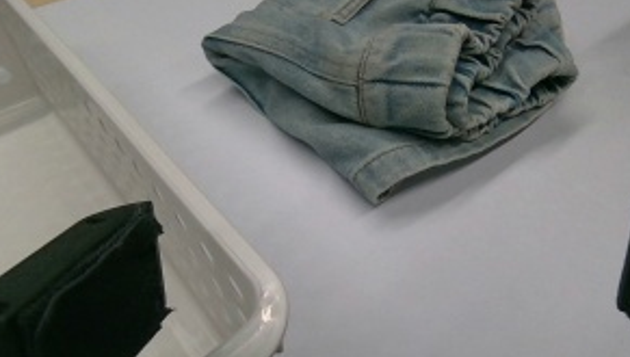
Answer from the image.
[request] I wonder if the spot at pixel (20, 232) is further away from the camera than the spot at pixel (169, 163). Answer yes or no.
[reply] yes
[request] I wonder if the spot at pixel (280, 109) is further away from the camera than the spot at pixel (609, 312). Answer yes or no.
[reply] yes
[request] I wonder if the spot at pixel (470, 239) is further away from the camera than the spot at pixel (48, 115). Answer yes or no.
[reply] no
